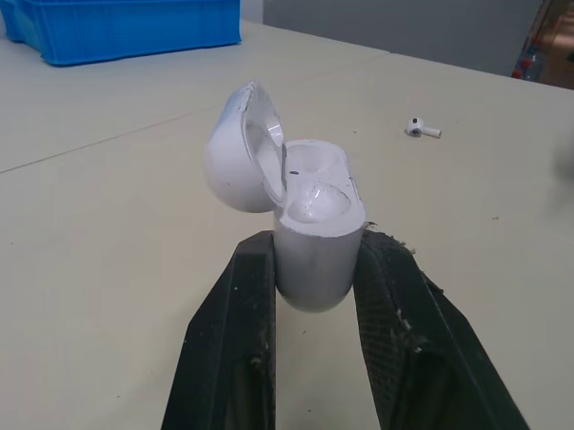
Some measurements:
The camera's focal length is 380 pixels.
Measured point to point, the lid near column 241, row 155 and the point at column 406, row 369 are 4.9cm apart.
Measured point to point, the point at column 386, row 329 and the point at column 383, row 127 are 31.6cm apart.
Measured point to point, the point at column 392, row 404 and the point at column 35, row 18 are 54.0cm apart.
Measured point to point, the point at column 396, row 350 and the point at column 242, row 135 are 5.0cm apart.
From where the picture was taken, the lid near column 241, row 155 is about 7.6cm away.
Of the pair the point at column 383, row 127 and the point at column 392, row 404, the one farther out is the point at column 383, row 127.
Of the point at column 386, row 329 and the point at column 35, row 18, the camera is farther from the point at column 35, row 18.
